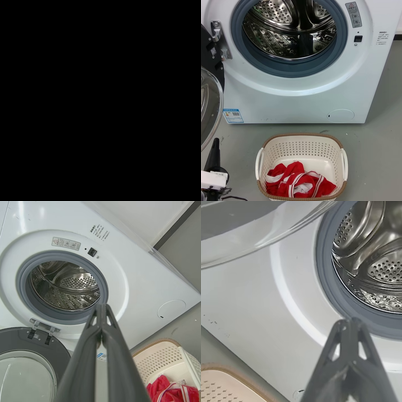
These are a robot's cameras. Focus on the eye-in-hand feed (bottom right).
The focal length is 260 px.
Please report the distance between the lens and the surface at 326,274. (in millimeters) 494 mm
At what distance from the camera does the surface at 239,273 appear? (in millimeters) 523 mm
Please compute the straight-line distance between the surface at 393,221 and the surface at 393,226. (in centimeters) 1.6 cm
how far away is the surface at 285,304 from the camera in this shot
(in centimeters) 52.9 cm
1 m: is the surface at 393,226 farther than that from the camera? no
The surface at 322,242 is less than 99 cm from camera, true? yes
